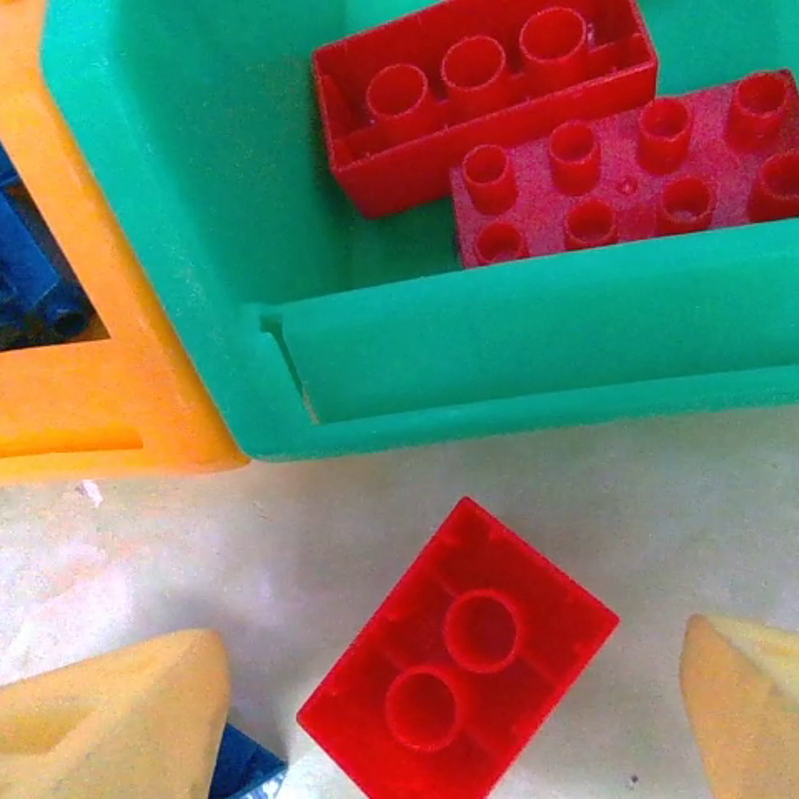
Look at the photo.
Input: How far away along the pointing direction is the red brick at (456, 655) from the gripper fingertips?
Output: 1.0 cm
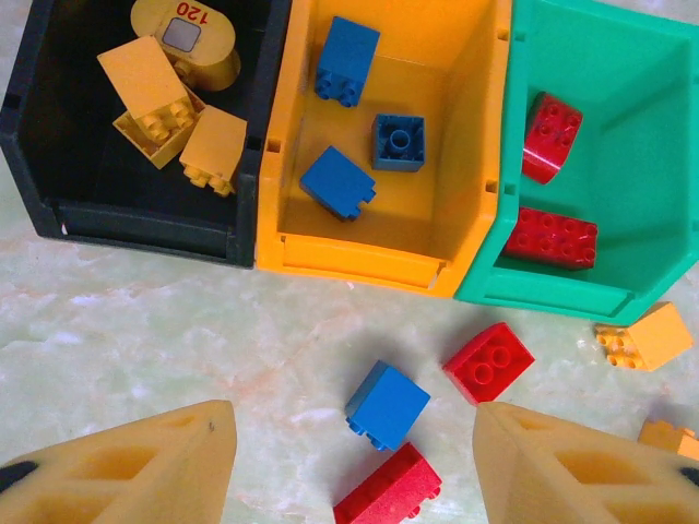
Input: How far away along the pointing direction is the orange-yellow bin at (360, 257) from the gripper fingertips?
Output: 14.6 cm
